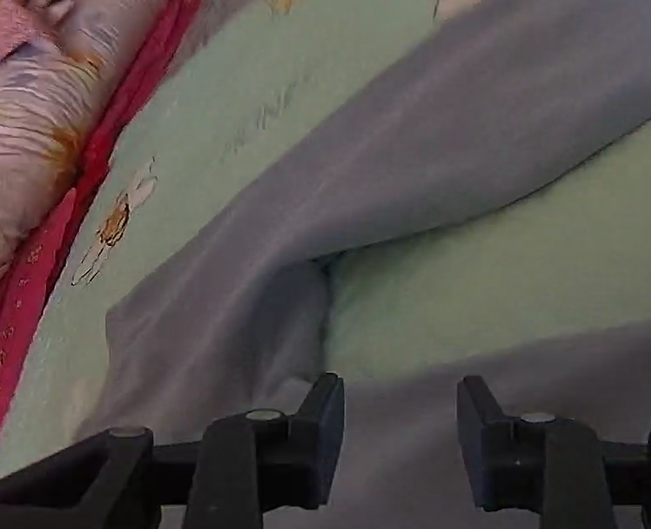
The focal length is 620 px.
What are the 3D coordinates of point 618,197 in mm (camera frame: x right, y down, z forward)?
(101, -23, 199)

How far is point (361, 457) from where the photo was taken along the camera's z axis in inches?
7.36

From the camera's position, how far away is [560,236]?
21.0 centimetres

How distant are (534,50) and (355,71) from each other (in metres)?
0.193

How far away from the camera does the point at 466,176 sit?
25.1 cm

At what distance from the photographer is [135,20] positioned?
1.197m

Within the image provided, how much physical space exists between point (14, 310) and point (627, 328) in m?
0.816

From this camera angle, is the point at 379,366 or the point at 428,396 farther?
the point at 379,366

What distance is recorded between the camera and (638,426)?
0.422 ft

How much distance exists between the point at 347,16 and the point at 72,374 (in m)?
0.416

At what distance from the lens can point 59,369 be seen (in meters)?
0.593

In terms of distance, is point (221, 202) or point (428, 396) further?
point (221, 202)

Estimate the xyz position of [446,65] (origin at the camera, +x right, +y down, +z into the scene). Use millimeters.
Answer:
(62, -104, 312)

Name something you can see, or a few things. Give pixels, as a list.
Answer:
- trousers (569,53)

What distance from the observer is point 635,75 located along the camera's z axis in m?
0.218

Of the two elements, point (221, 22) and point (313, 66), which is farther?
point (221, 22)

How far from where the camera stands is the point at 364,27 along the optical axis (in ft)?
1.590

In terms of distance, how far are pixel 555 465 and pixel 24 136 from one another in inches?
39.62
